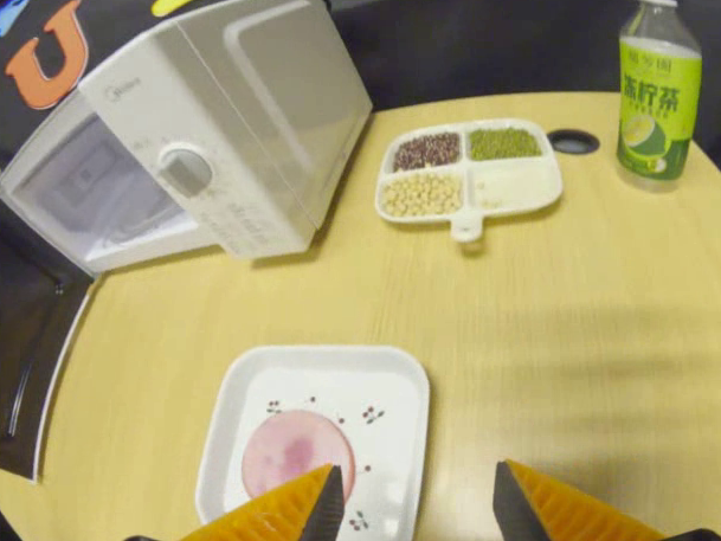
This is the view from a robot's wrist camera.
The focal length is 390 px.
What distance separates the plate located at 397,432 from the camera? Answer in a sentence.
Seen from the camera, the plate located at 397,432 lies at a depth of 8.0 inches.
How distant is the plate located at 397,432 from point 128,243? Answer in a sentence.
The distance separating point 128,243 and the plate located at 397,432 is roughly 16.9 inches.
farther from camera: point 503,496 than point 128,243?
no
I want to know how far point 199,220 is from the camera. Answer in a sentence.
The distance between the lens and point 199,220 is 11.7 inches.
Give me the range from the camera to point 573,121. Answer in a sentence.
The camera sees point 573,121 at a depth of 13.7 inches.
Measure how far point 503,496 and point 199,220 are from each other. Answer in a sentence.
The vector from point 503,496 to point 199,220 has a length of 11.9 inches.
